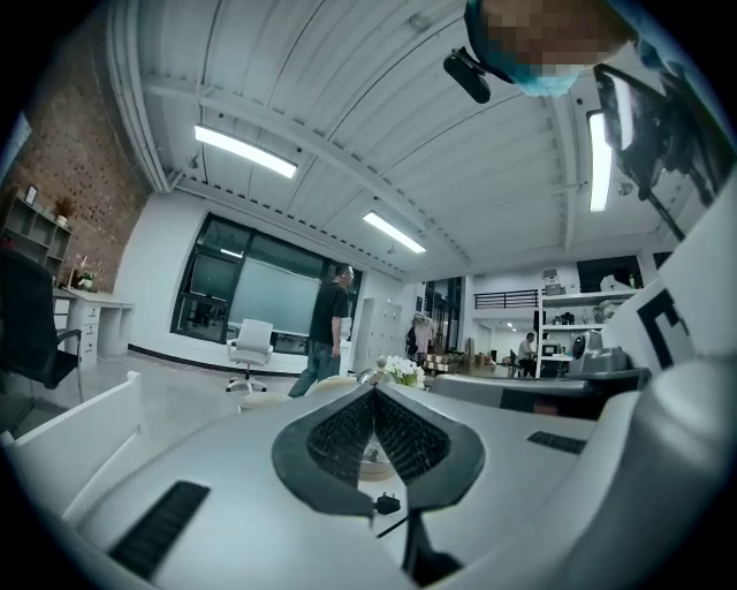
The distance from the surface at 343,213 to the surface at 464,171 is 1.9 m.
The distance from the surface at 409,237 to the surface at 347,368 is 2.6 m.
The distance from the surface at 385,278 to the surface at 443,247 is 2.0 m.
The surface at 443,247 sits 2.8 m from the camera.
